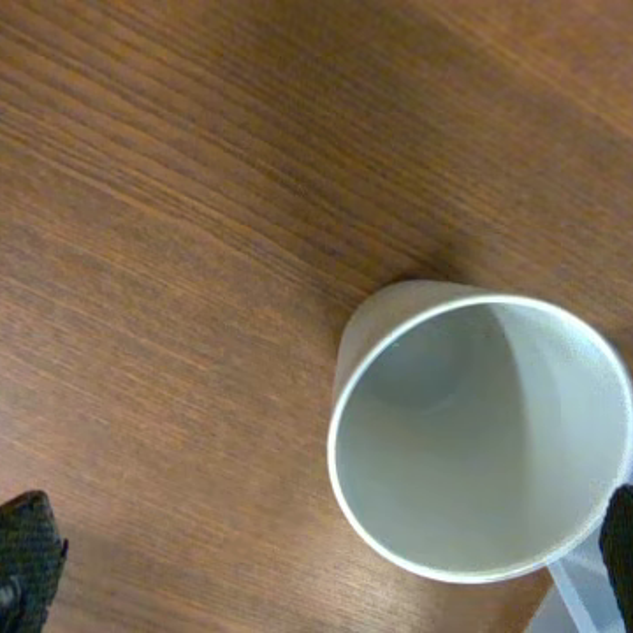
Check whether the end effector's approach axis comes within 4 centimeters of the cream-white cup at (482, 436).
no
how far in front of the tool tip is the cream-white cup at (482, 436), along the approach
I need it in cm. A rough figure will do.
9 centimeters
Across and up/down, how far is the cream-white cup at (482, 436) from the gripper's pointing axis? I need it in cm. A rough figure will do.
right 5 centimeters; down 5 centimeters
